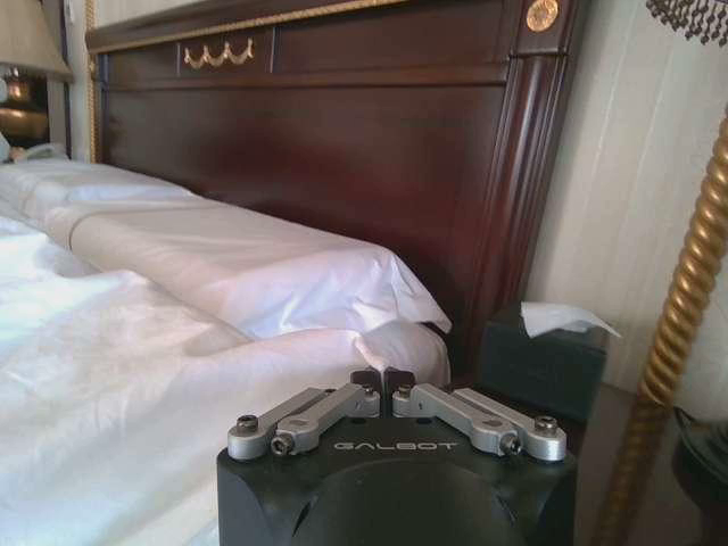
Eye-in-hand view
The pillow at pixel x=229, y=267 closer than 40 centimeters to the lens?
no
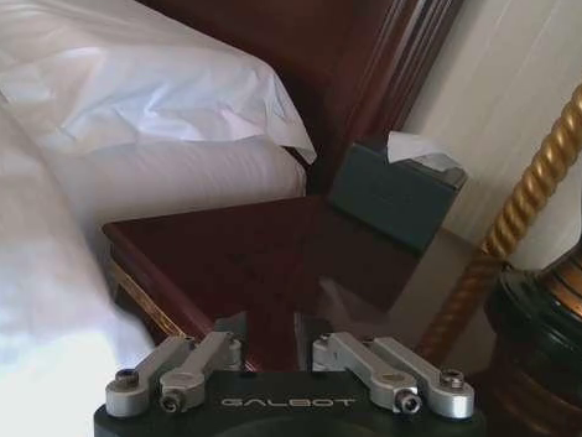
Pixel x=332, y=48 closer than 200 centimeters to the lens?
yes
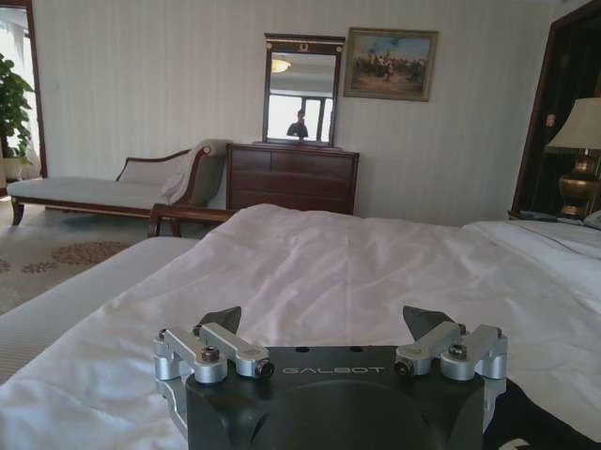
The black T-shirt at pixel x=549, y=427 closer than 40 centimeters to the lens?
no
